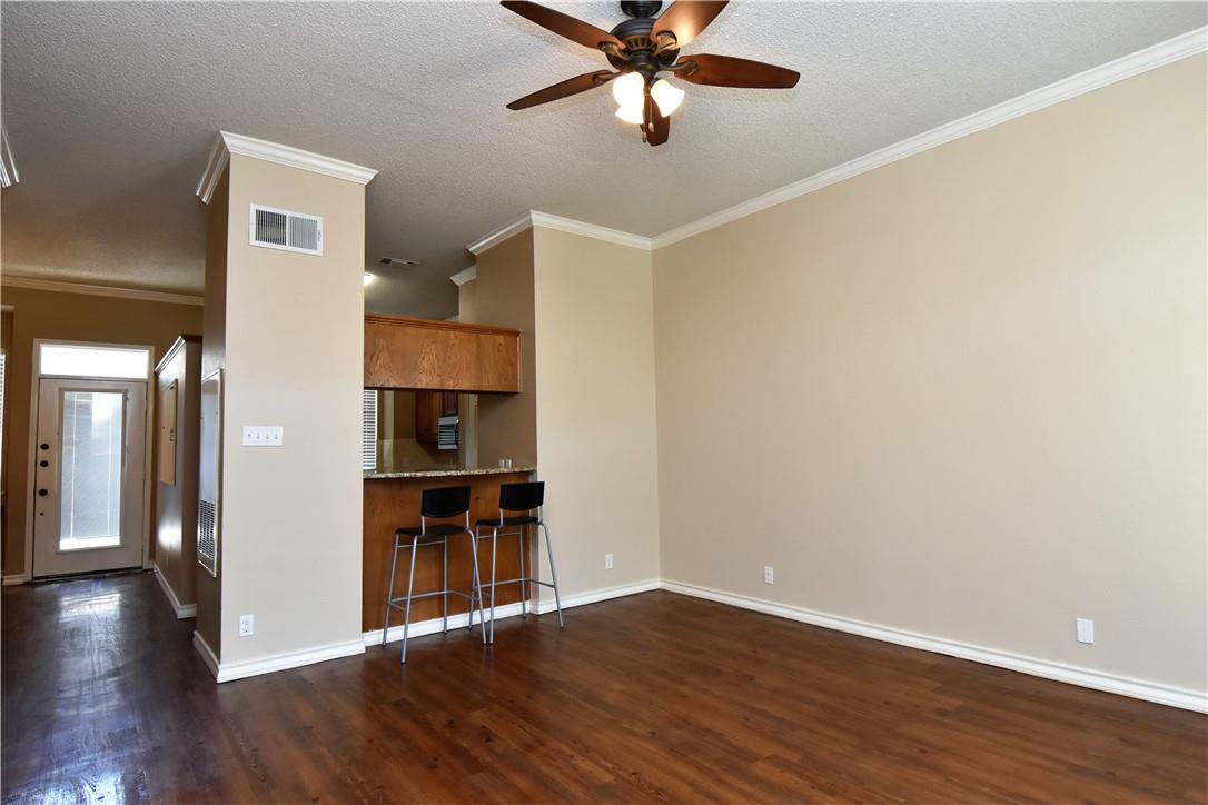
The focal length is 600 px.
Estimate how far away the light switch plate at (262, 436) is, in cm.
353.8
